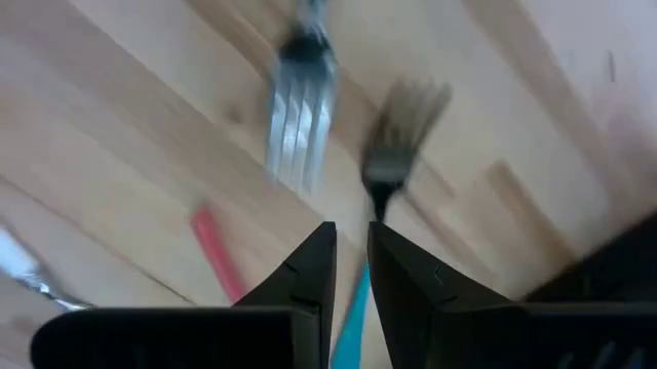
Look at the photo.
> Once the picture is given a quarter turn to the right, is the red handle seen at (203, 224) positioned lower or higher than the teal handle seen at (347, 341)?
higher
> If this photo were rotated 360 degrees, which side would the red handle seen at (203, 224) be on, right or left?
left
